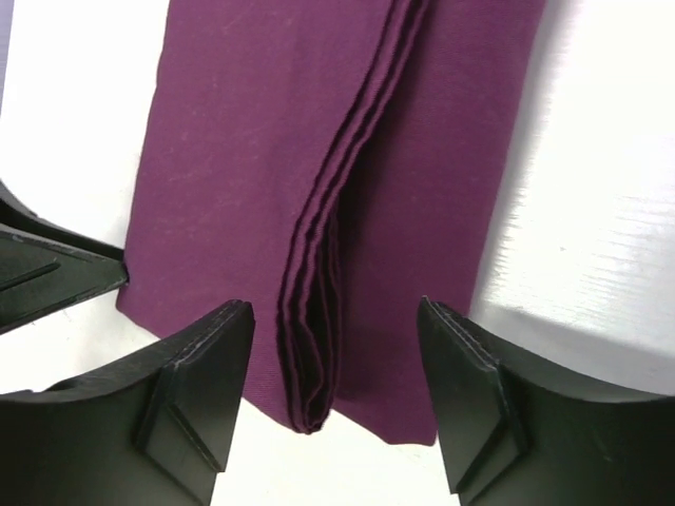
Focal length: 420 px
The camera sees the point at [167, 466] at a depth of 7.8 cm.
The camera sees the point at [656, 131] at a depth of 14.4 cm.
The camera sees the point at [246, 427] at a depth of 25.5 cm.
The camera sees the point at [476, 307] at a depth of 17.9 cm.
